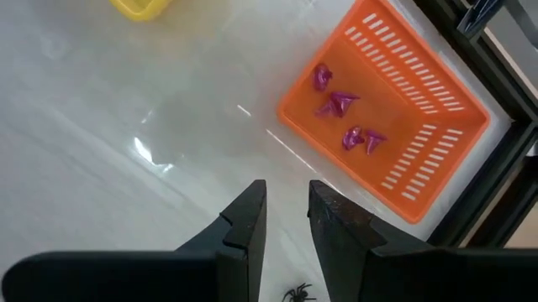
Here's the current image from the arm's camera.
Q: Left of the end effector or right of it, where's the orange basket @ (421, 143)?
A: right
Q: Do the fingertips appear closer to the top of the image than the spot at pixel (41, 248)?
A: yes
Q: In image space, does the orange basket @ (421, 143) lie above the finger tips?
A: yes
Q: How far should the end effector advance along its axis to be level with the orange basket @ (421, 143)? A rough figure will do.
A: 15 centimetres
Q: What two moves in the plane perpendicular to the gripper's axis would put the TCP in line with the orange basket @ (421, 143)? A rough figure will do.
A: right by 14 centimetres; down by 3 centimetres
